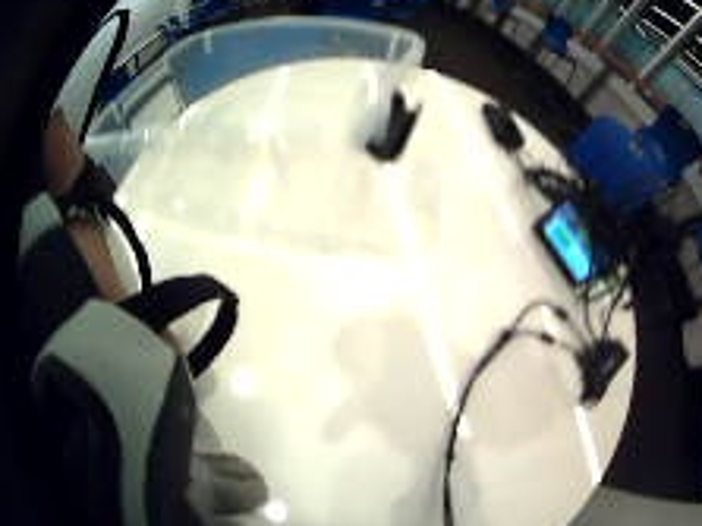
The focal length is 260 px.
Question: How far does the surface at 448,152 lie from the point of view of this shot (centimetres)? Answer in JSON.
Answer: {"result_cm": 36.7}

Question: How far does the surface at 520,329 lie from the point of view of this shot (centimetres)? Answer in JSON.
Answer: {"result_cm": 26.4}

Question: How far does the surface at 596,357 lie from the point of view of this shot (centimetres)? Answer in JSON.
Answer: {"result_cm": 22.1}

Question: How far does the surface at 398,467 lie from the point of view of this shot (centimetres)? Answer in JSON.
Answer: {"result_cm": 19.5}

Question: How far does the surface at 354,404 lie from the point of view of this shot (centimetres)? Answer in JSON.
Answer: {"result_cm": 21.5}

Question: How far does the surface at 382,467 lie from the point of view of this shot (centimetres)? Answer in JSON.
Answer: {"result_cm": 19.4}

